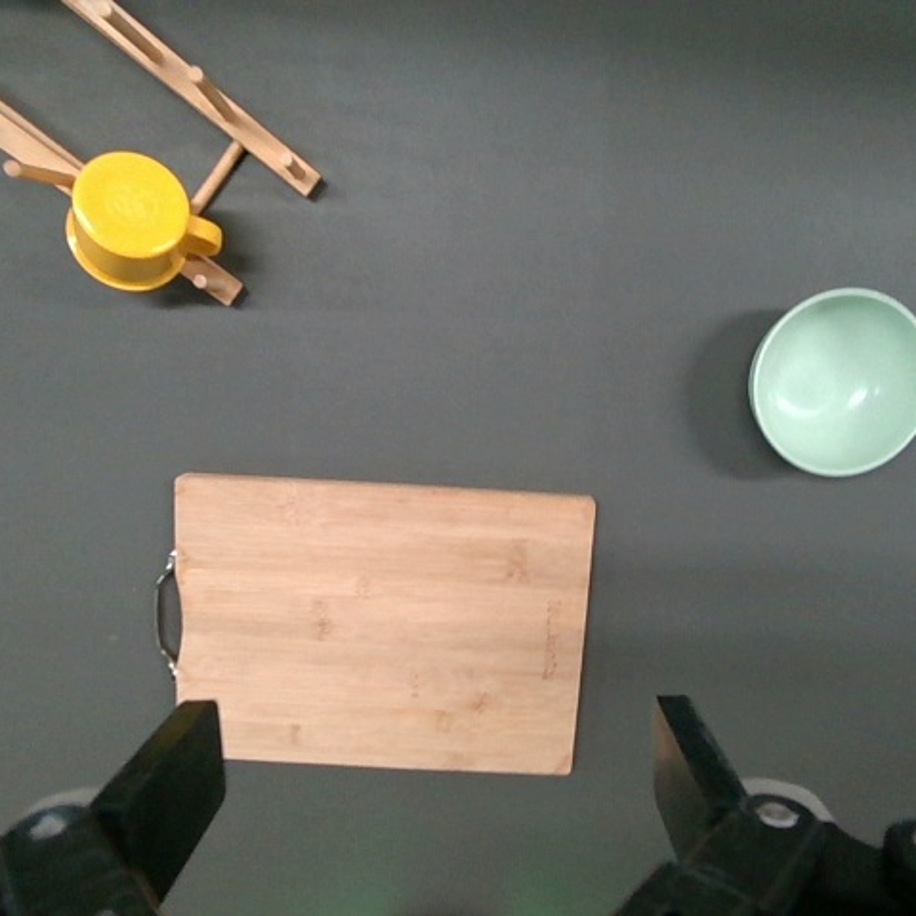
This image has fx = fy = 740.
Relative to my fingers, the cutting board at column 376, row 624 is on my left.
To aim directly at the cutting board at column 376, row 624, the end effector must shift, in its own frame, down.
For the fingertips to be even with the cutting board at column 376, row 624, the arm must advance 42.8 centimeters.
